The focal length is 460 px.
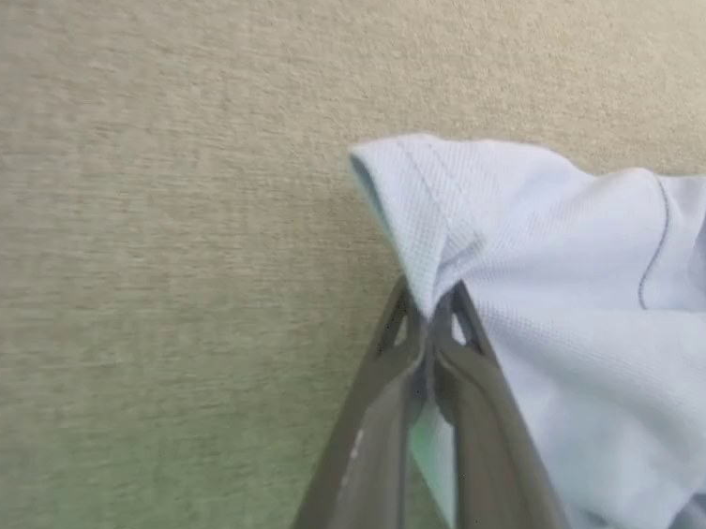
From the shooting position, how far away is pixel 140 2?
138 millimetres

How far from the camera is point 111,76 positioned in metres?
0.13

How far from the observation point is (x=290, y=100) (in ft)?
0.47

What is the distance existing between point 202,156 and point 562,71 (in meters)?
0.16

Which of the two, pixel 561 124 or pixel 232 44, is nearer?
pixel 232 44

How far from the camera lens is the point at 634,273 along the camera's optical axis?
0.520 feet

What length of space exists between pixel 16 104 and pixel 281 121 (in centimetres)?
6.4

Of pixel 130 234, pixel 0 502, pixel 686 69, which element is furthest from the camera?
pixel 686 69

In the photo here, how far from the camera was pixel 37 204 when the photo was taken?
0.11 meters

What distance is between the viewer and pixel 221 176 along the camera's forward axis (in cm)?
12.9

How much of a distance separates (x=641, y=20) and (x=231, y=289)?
27.2 cm

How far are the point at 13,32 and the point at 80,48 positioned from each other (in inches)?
0.61

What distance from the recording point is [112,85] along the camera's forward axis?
128mm

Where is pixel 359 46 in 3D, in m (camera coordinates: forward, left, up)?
(0.158, -0.002, 0.076)

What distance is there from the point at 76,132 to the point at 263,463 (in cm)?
9.4

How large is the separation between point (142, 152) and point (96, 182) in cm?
1.3

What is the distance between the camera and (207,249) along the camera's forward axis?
122 mm

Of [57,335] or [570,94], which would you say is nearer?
[57,335]

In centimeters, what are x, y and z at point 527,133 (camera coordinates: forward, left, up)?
(17.1, -6.8, 5.2)

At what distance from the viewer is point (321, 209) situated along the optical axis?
0.14 meters

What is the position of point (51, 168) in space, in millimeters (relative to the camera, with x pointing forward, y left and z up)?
(117, 72, 23)

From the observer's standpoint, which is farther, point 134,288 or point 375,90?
point 375,90

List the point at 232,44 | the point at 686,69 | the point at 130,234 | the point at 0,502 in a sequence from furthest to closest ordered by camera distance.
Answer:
the point at 686,69 → the point at 232,44 → the point at 130,234 → the point at 0,502
